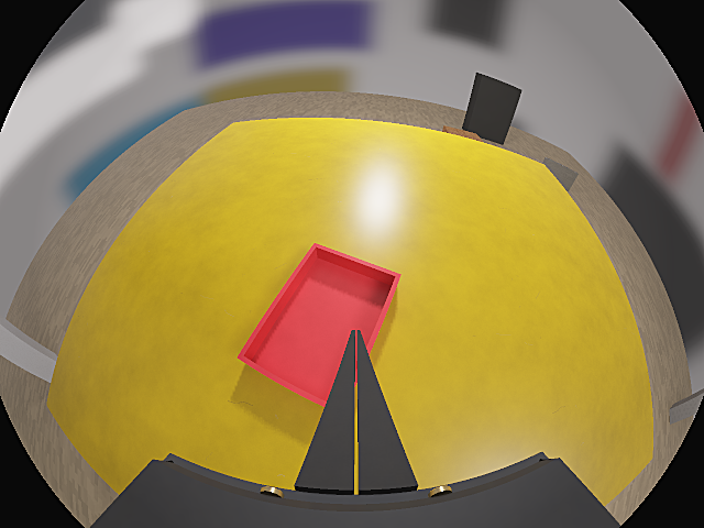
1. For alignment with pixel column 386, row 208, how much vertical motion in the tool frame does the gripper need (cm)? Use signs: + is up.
+12.9
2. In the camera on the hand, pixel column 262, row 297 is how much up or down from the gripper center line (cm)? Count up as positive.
+0.6
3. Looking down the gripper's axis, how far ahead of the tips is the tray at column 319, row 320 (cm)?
8.6
